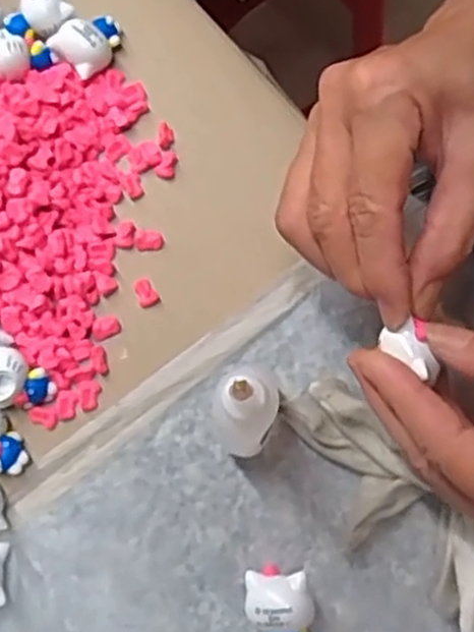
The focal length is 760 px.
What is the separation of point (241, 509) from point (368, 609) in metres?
0.06

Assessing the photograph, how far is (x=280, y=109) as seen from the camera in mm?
354

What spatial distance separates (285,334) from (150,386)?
2.44 inches

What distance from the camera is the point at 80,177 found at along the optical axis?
34.1 cm

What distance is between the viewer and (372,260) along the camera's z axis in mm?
251

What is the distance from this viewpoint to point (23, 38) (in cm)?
35.1

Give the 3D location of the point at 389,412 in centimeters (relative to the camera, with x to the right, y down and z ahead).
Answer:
(5.2, 3.3, 26.1)

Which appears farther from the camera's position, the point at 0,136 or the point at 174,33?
the point at 174,33

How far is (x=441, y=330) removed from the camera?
10.11 inches

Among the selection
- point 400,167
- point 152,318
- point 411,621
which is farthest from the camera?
point 152,318

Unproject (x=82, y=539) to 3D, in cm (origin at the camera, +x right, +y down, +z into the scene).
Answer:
(-6.2, 9.0, 31.5)

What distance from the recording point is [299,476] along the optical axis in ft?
1.05

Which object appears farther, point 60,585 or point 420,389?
point 60,585

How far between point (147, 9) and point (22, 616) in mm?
277

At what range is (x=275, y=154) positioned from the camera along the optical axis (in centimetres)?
34.8

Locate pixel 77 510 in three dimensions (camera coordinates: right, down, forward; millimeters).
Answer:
(-65, 79, 319)

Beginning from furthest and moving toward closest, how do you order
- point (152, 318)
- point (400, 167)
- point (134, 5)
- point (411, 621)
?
point (134, 5)
point (152, 318)
point (411, 621)
point (400, 167)

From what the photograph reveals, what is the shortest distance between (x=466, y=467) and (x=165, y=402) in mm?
136

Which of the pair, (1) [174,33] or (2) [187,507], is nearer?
(2) [187,507]

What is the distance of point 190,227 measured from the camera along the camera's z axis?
343 mm

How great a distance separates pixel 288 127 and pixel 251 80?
0.03m

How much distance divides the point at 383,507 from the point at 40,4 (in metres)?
0.27

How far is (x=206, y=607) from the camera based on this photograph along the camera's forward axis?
309 millimetres
